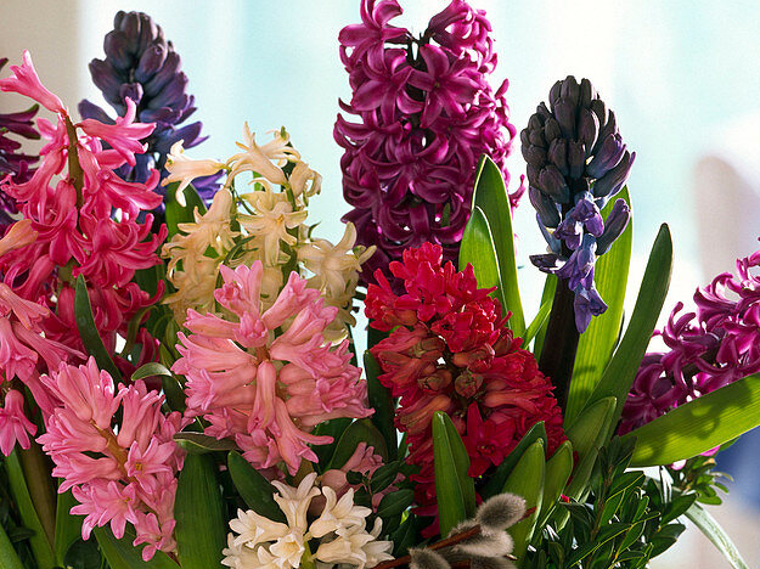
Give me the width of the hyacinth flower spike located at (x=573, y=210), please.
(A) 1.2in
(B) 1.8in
B
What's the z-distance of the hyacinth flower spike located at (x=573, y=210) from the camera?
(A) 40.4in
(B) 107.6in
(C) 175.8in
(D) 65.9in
A
